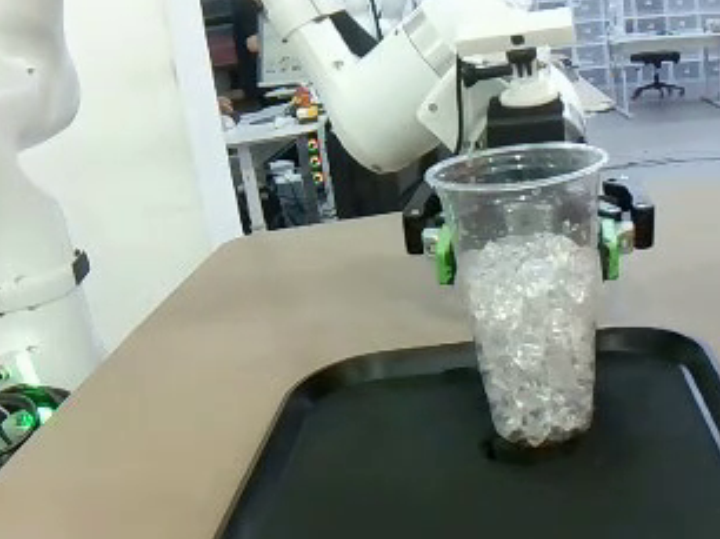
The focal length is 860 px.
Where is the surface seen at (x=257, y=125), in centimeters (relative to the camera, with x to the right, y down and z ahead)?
(-40.2, -55.7, 328.9)

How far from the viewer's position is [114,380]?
25.45 inches

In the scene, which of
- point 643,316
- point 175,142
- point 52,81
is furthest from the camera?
point 175,142

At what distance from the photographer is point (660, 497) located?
348 millimetres

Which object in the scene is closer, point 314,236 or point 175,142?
point 314,236

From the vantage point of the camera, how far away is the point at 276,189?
361.8 cm

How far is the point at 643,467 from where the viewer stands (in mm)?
376

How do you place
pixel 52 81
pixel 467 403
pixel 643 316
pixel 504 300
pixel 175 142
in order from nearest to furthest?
pixel 504 300, pixel 467 403, pixel 643 316, pixel 52 81, pixel 175 142

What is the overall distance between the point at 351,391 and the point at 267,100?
3564 mm

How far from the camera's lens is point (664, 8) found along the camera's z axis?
201.81 inches

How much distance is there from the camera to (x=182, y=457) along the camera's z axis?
492 millimetres

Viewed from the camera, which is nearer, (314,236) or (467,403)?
(467,403)

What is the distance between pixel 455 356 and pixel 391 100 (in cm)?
21.2

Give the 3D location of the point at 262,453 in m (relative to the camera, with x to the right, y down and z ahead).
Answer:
(-0.054, 0.098, 0.452)

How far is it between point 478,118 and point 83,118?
155.2cm

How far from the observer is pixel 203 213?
195.6 cm

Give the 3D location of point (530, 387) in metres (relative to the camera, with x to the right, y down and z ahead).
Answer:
(0.084, 0.058, 0.414)

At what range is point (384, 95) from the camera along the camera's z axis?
635mm

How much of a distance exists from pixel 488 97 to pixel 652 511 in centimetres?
30.0

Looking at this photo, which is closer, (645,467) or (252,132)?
(645,467)

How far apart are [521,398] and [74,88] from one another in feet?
2.312

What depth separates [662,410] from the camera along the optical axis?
0.421 meters

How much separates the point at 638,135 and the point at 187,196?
3.978 m
